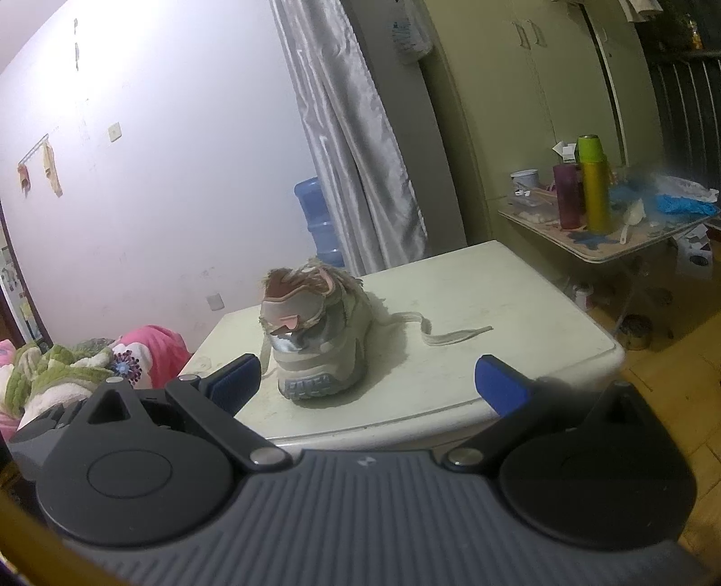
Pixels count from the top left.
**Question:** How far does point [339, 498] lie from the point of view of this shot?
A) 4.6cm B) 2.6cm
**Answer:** A) 4.6cm

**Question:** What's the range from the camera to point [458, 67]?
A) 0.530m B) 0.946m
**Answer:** B) 0.946m

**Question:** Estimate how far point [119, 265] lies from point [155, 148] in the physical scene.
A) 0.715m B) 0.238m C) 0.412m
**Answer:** A) 0.715m

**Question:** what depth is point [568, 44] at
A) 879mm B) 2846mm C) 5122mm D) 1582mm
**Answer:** A) 879mm

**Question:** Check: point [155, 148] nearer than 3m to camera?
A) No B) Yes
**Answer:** B) Yes

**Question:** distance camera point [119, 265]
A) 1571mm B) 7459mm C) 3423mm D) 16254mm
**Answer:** A) 1571mm

